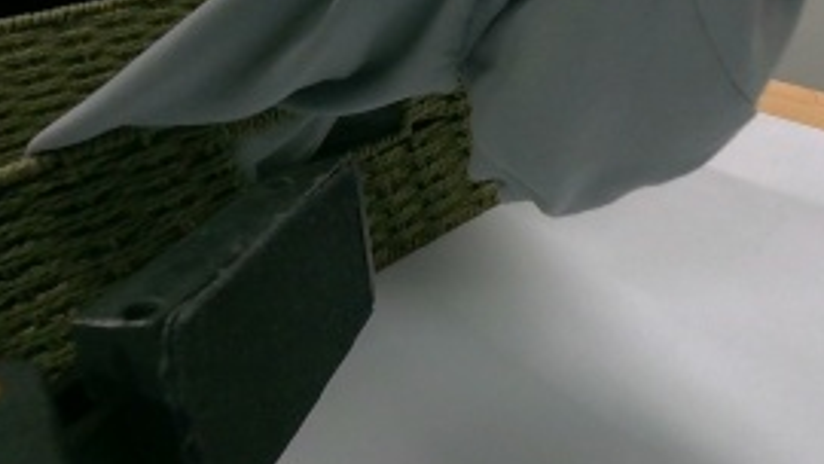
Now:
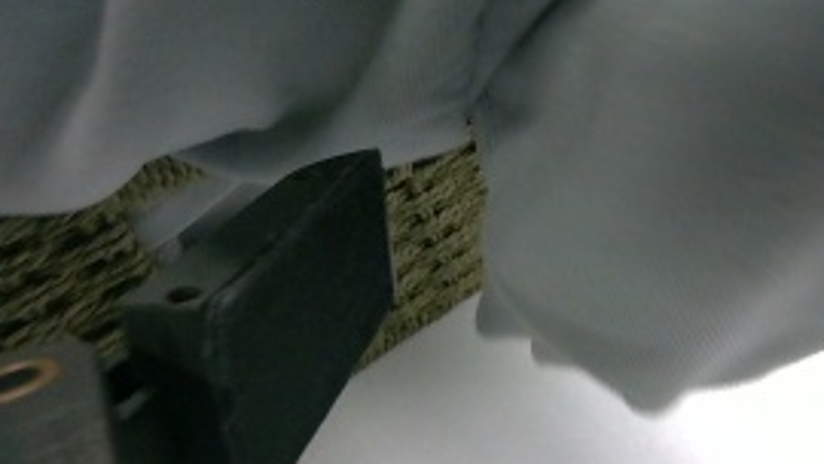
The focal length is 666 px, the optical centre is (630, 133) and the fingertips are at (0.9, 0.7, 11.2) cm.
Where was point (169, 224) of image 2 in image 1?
[255, 152]
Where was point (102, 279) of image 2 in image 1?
[213, 186]
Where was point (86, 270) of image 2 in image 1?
[205, 179]
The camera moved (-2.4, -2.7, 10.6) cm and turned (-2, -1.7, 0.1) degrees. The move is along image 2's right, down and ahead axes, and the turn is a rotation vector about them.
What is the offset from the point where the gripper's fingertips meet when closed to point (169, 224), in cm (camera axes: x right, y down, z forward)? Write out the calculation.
In image 1: (255, 152)
Lens distortion: small
Without the rotation = (255, 152) rotated by (2, 1.7, -0.1) degrees = (281, 129)
Disparity in x = 281 - 169 = 112 px
Pixels from centre = 281 - 630 = -349 px
Depth = (focal length · move right - pixels from centre · move ahead) / disparity = (666 · (-2.4) - (-349) · 10.6) / 112 = (-1598.4 - (-3699.4)) / 112 = 2101 / 112 = 18.8 cm
Right of the camera ≈ -13.2 cm
Down from the camera ≈ 2.6 cm
From the fingertips = (right, down, depth) - fingertips = (-13.2, 2.6, 18.8) - (0.9, 0.7, 11.2) = (-14.1, 1.9, 7.6) cm
Would closing now pinch that exact spot? no
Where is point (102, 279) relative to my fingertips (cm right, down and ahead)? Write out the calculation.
In image 1: (213, 186)
Lens distortion: small
Without the rotation = (213, 186) rotated by (2, 1.7, -0.1) degrees = (241, 163)
Disparity in x = 241 - 102 = 139 px
Pixels from centre = 241 - 630 = -389 px
Depth = (focal length · move right - pixels from centre · move ahead) / disparity = (666 · (-2.4) - (-389) · 10.6) / 139 = (-1598.4 - (-4123.4)) / 139 = 2525 / 139 = 18.2 cm
Right of the camera ≈ -14.6 cm
Down from the camera ≈ 4.0 cm
From the fingertips = (right, down, depth) - fingertips = (-14.6, 4.0, 18.2) - (0.9, 0.7, 11.2) = (-15.5, 3.3, 7.0) cm
Would closing now pinch that exact spot? no
